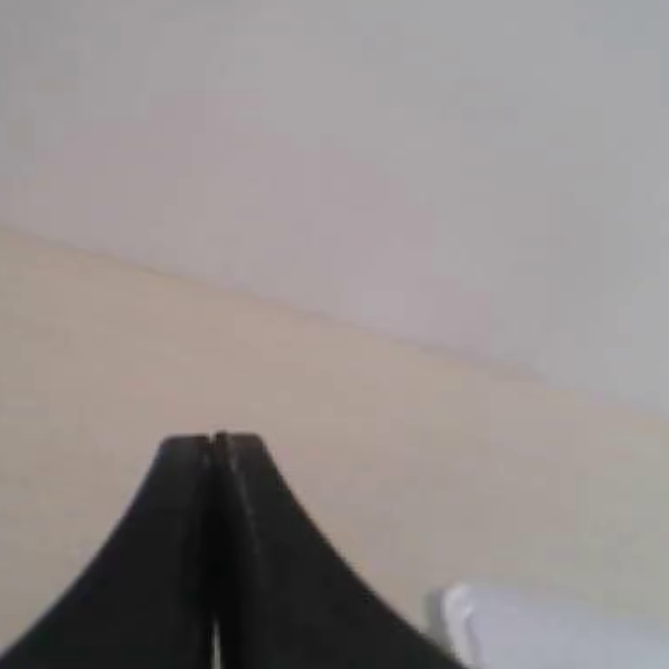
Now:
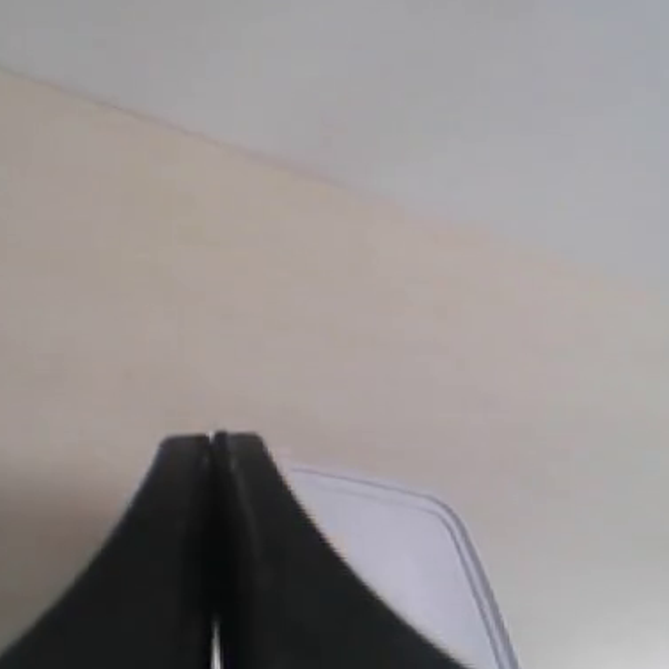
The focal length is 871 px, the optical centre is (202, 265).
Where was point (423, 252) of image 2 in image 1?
[631, 434]
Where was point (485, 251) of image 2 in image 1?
out of view
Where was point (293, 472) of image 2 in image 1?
[563, 634]
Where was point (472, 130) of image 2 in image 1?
[652, 299]
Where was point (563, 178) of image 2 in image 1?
out of view
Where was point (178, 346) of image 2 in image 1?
[402, 510]
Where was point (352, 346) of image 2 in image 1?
[586, 517]
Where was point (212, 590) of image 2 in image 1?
on the gripper
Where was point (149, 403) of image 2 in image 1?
[387, 561]
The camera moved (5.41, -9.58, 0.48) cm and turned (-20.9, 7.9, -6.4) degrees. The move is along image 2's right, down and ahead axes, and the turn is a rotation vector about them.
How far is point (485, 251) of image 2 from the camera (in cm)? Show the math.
In image 1: out of view, so can't triangulate
Estimated depth ≈ 85.9 cm
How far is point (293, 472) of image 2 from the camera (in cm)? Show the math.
In image 1: (563, 634)
Lens distortion: small
Without the rotation = (563, 634) rotated by (20.9, -7.9, 6.4) degrees = (384, 315)
Parallax in y = 315 - 472 = -157 px
Pixels from centre = 315 - 265 = 50 px
Depth = (focal length * move down - pixels from centre * move ahead) / parallax = (871 * (-9.58) - 50 * 0.48) / (-157) = (-8344.18 - 24) / (-157) = -8368.18 / (-157) = 53.3 cm
